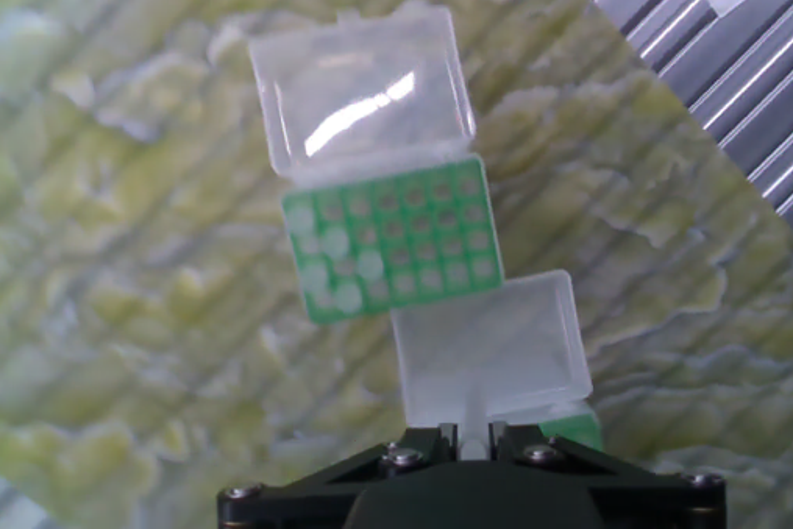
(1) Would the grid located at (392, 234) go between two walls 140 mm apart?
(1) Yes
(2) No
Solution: 1
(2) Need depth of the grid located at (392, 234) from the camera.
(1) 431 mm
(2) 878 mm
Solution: 1
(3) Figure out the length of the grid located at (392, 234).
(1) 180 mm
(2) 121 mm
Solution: 2
